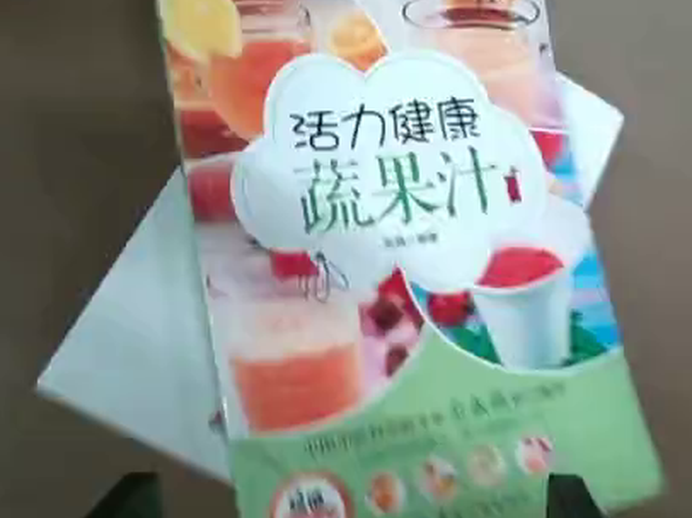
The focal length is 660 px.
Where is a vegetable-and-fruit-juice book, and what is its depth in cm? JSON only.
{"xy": [420, 362], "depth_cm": 27.0}
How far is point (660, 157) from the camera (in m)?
0.404
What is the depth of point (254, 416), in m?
0.247
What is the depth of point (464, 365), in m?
0.275
